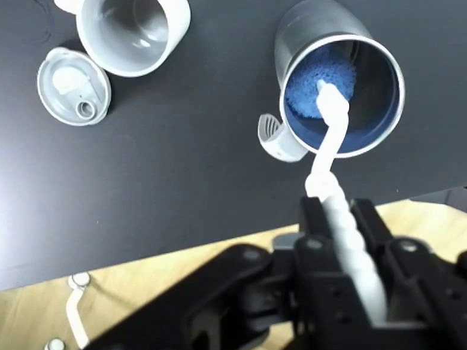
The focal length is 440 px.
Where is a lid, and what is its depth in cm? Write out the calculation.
Location: (73, 84)
Opposite edges: (37, 76), (110, 99)
Apparent size = √((110 − 37)² + (99 − 76)²) = 77 px
True size ≈ 9.0 cm
Distance = focal length × true size ÷ apparent size = 440 × 9.0 ÷ 77 = 51.4 cm
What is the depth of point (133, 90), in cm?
54.3
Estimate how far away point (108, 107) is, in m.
0.555
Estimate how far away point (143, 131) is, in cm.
56.7
